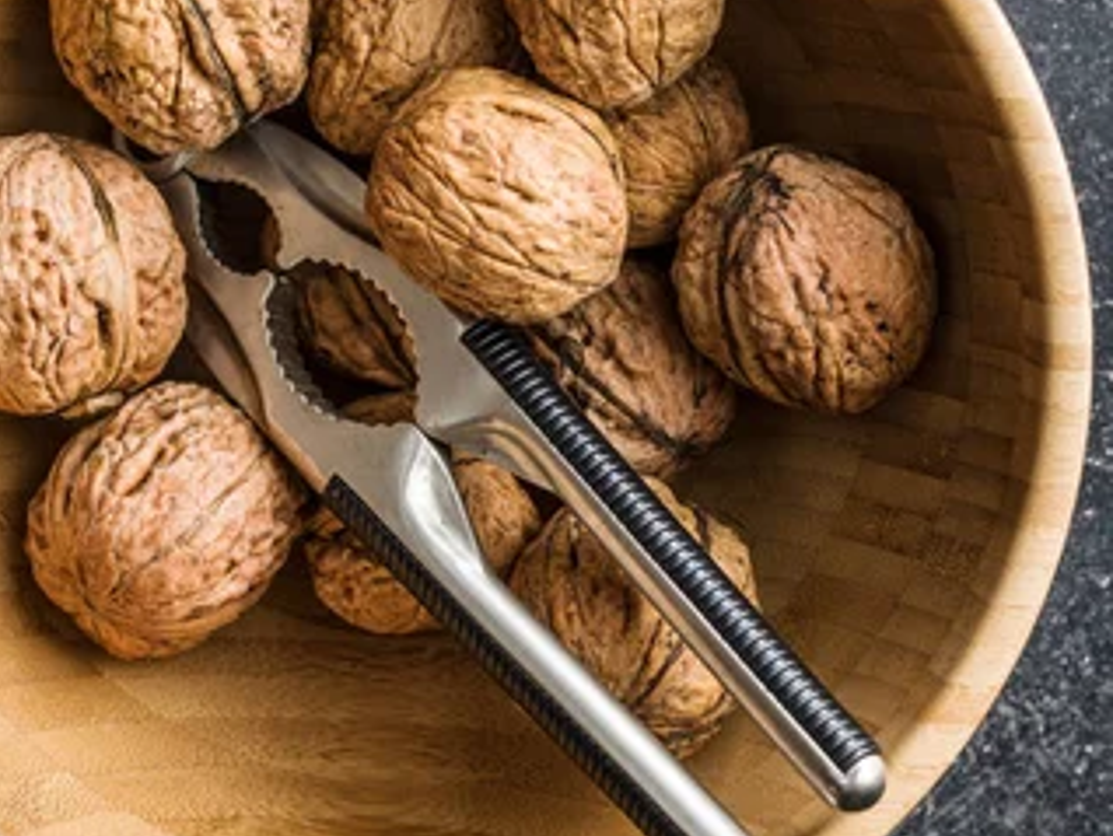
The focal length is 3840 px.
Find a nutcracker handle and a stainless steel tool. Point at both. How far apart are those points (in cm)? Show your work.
Nutcracker handle: at (680, 578), depth ≈ 57.9 cm
Stainless steel tool: at (439, 533), depth ≈ 59.2 cm
Offset in the image plane ≈ 3.7 cm
Depth offset = 59.2 − 57.9 = 1.3 cm
Total distance = √(offset in the image plane² + depth offset²) = √(3.7² + 1.3²) = 3.9 cm
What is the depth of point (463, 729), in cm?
62.6
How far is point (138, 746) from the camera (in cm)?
61.4
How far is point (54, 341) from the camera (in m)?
0.60
